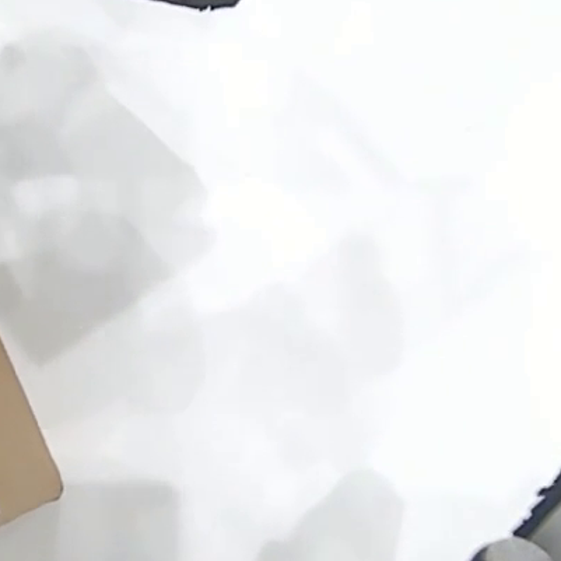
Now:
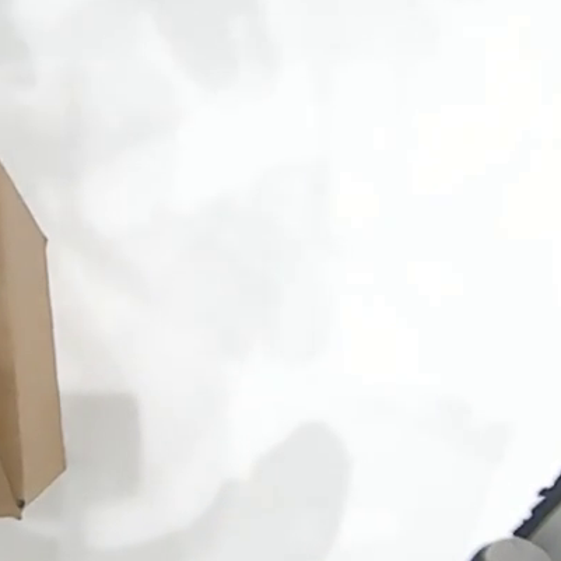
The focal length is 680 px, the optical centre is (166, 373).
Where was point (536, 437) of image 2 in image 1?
out of view
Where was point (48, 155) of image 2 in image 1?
[69, 290]
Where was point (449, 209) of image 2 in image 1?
[512, 363]
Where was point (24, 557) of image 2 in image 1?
out of view
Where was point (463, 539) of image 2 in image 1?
out of view
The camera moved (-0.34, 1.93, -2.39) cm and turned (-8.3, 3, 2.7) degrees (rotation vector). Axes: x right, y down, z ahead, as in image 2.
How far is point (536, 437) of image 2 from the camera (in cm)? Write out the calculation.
Same point in image 1: out of view, so can't triangulate
Depth by eye ≈ 23.2 cm
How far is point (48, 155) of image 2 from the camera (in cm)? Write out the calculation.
Same point in image 1: (69, 290)
Lens distortion: small
Corrected for the turn = (69, 290) rotated by (8.3, -3, -2.7) degrees = (23, 192)
Parallax in y = 192 − 155 = 37 px
Pixels from centre = 192 − 373 = -181 px
Depth = (focal length × move down − pixels from centre × move ahead) ÷ parallax = (680 × 1.93 − (-181) × (-2.39)) ÷ 37 = (1312.4 − 432.59) ÷ 37 = 879.81 ÷ 37 = 23.8 cm
